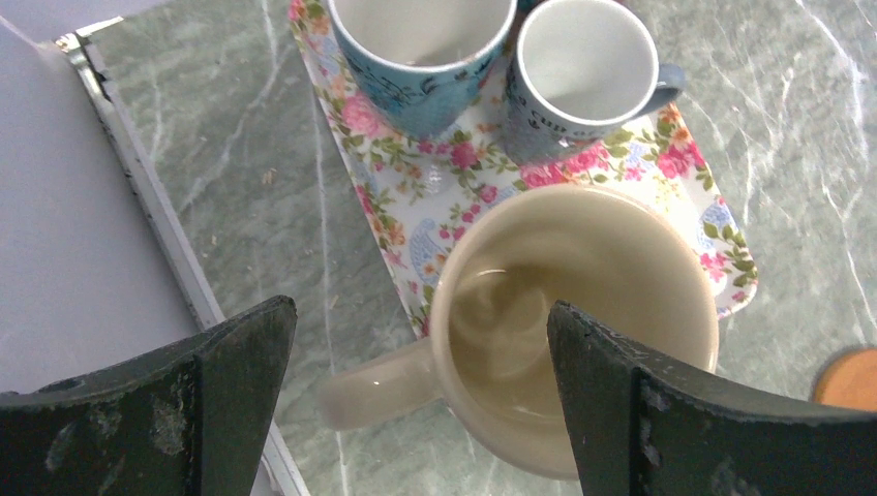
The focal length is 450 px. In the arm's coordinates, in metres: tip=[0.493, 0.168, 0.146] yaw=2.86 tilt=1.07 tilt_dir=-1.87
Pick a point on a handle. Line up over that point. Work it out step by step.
Handle: at (382, 390)
Going straight down, the gripper lands at: (419, 317)
Gap right in the image ≈ -0.012 m
Gap up in the image ≈ -0.030 m
Image right, in the arm's axes = (cos(yaw), sin(yaw)) = (cos(2.86), sin(2.86)) = (-0.961, 0.278)
Image up, in the arm's axes = (-sin(yaw), cos(yaw)) = (-0.278, -0.961)
Move = gap right × image right + gap up × image up = -0.012 × (-0.961, 0.278) + (-0.030) × (-0.278, -0.961) = (0.020, 0.025) m
Target = tip + move = (0.493, 0.168) + (0.020, 0.025) = (0.513, 0.193) m
Distance to move = √(0.020² + 0.025²) = 0.032 m
Lined up to begin with (within 0.02 m)? 0.032 ≥ 0.02, so no
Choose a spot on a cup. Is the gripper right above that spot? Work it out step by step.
Cup: at (571, 243)
Going straight down, the gripper lands at: (419, 317)
Gap right in the image ≈ 0.063 m
Gap up in the image ≈ 0.028 m
Image right, in the arm's axes = (cos(yaw), sin(yaw)) = (cos(2.86), sin(2.86)) = (-0.961, 0.278)
Image up, in the arm's axes = (-sin(yaw), cos(yaw)) = (-0.278, -0.961)
Move = gap right × image right + gap up × image up = 0.063 × (-0.961, 0.278) + 0.028 × (-0.278, -0.961) = (-0.068, -0.009) m
Target = tip + move = (0.493, 0.168) + (-0.068, -0.009) = (0.425, 0.159) m
Distance to move = √((-0.068)² + (-0.009)²) = 0.069 m
Lined up (within 0.02 m)? 0.069 ≥ 0.02, so no
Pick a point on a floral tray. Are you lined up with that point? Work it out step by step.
Floral tray: at (430, 183)
Going straight down, the gripper lands at: (419, 317)
Gap right in the image ≈ 0.005 m
Gap up in the image ≈ 0.084 m
Image right, in the arm's axes = (cos(yaw), sin(yaw)) = (cos(2.86), sin(2.86)) = (-0.961, 0.278)
Image up, in the arm's axes = (-sin(yaw), cos(yaw)) = (-0.278, -0.961)
Move = gap right × image right + gap up × image up = 0.005 × (-0.961, 0.278) + 0.084 × (-0.278, -0.961) = (-0.028, -0.079) m
Target = tip + move = (0.493, 0.168) + (-0.028, -0.079) = (0.465, 0.089) m
Distance to move = √((-0.028)² + (-0.079)²) = 0.084 m
Lined up (within 0.02 m)? 0.084 ≥ 0.02, so no
